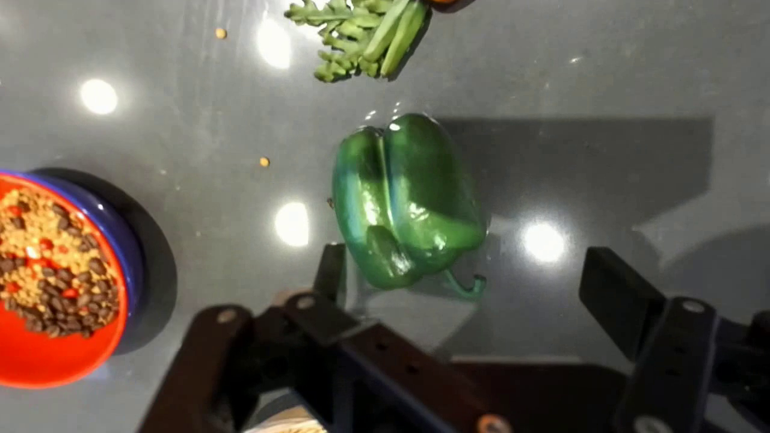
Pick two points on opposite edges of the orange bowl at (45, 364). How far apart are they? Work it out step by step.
True size ~ 12.3 cm
Edge pixels: (72, 186), (72, 382)
Size in the image = 382 - 186 = 196 px
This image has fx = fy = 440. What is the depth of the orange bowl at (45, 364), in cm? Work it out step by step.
Depth = focal length * true size / size in the image = 440 * 12.3 / 196 = 27.6 cm
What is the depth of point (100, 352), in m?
0.283
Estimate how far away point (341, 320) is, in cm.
10.6
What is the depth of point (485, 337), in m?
0.311
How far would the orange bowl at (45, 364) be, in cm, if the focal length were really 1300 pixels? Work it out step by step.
Depth = focal length * true size / size in the image = 1300 * 12.3 / 196 = 81.6 cm
